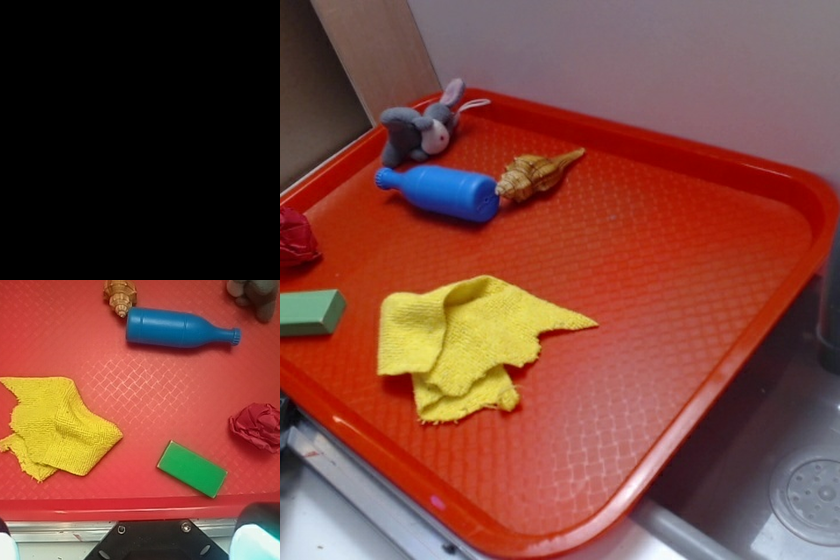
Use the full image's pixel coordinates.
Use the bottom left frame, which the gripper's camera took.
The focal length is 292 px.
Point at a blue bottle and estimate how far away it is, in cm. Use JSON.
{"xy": [177, 329], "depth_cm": 27.5}
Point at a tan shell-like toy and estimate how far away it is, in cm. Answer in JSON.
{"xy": [120, 290], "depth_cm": 28.4}
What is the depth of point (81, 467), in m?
0.284
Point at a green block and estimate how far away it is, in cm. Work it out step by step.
Position in the image: (192, 468)
Opposite edges: (185, 483), (200, 455)
Apparent span = √((200 − 185)² + (483 − 455)²) = 32 px
True span ≈ 3.0 cm
Distance = focal length × true span / apparent span = 292 × 3.0 / 32 = 27.4 cm
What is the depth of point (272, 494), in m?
0.284
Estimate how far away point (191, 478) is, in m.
0.278
